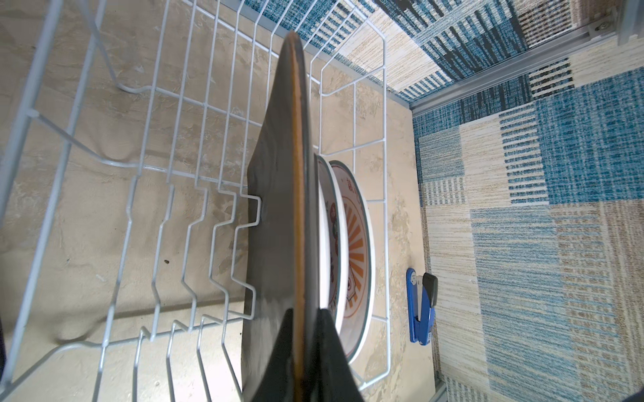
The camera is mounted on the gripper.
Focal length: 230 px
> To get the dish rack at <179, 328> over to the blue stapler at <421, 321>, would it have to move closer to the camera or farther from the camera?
farther
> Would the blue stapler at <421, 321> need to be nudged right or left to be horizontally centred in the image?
left
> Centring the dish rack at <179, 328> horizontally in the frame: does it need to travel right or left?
right
